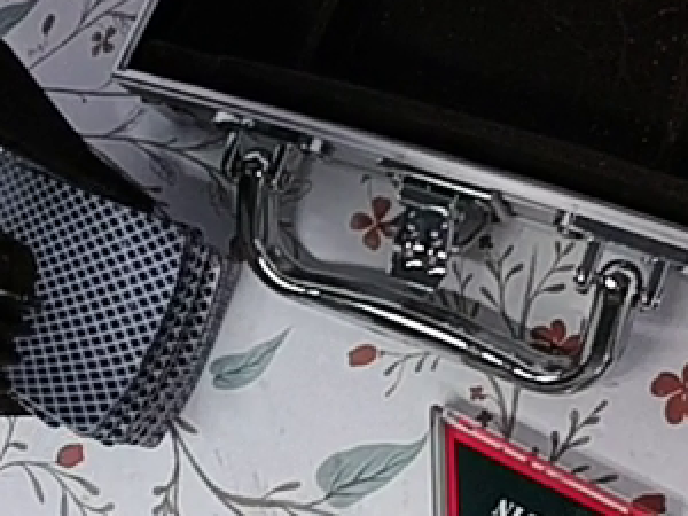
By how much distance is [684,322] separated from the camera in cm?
17.9

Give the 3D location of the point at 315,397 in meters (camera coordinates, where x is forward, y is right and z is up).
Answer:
(0.207, -0.008, -0.037)

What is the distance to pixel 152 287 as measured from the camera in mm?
198

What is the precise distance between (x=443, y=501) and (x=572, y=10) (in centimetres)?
13.4

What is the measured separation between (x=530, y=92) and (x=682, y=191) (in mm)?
61

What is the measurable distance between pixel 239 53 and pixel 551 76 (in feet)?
0.290

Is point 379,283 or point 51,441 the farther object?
point 51,441

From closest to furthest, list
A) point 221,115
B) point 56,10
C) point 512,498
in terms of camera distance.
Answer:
point 512,498, point 221,115, point 56,10

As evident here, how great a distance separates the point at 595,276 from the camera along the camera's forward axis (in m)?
0.164

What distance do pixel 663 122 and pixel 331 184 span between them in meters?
0.092

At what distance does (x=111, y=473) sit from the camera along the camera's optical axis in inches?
8.80

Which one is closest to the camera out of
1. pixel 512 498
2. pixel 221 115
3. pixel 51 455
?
pixel 512 498

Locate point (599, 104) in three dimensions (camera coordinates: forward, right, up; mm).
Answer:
(192, 66, 40)

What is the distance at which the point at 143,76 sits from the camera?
0.210m

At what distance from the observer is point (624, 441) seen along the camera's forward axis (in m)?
0.177

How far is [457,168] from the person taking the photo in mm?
175

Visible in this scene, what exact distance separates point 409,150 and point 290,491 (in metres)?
0.095

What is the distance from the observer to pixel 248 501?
0.678 ft

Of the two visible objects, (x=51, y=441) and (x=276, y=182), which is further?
(x=51, y=441)

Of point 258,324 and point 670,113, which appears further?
point 258,324

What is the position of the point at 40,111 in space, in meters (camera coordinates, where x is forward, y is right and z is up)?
(0.187, -0.077, 0.038)

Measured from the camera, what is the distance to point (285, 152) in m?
0.194

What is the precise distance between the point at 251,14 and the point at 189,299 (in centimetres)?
8.6
